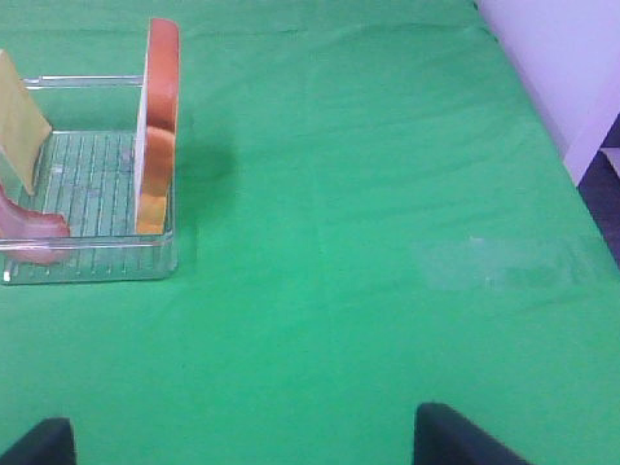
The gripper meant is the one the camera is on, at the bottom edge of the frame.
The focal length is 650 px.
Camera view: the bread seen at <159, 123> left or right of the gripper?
In the photo, the bread seen at <159, 123> is found to the left of the gripper.

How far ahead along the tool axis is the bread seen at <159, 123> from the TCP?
The bread seen at <159, 123> lies ahead of the gripper tips, along the gripper axis, by 32.4 cm.

